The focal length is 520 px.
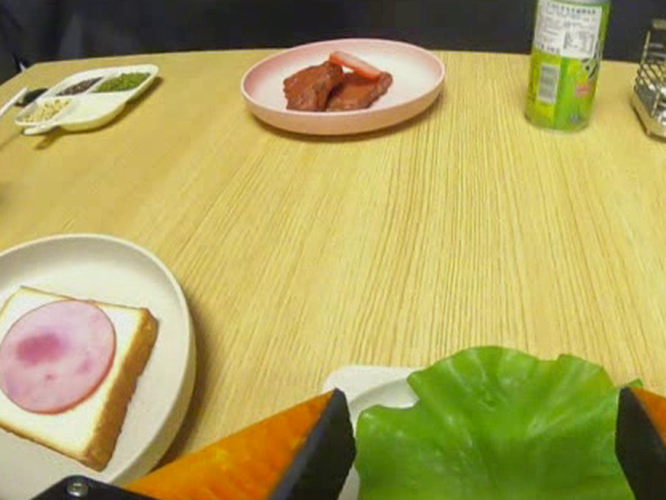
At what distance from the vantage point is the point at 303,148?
1.448 feet

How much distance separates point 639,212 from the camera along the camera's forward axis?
32.0cm

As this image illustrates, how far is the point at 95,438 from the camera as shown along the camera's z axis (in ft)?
0.659

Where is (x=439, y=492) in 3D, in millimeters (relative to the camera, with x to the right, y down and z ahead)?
(32, 104, 173)

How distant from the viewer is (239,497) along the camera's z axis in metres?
0.101

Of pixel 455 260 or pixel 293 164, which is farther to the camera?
pixel 293 164

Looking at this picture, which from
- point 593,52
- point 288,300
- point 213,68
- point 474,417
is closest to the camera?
point 474,417

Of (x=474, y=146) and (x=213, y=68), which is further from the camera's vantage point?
(x=213, y=68)

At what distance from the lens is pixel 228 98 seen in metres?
0.547

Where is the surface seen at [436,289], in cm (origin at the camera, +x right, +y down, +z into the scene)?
(5.7, 2.6, 29.1)

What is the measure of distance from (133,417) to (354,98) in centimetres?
36.7

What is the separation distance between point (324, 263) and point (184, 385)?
0.132 meters

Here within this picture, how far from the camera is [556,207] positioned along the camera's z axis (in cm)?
33.9

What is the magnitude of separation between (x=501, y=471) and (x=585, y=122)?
1.216ft

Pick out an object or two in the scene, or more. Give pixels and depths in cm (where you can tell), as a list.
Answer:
- round pink ham slice [55, 356]: 23.6 cm
- small white dish [88, 96]: 54.9 cm
- pink plate [346, 106]
- silver-and-green bottle [570, 32]: 35.2 cm
- green lettuce leaf [497, 487]: 16.9 cm

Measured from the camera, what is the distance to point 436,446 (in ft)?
0.617

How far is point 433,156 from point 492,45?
353mm

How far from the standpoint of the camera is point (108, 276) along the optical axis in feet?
0.990
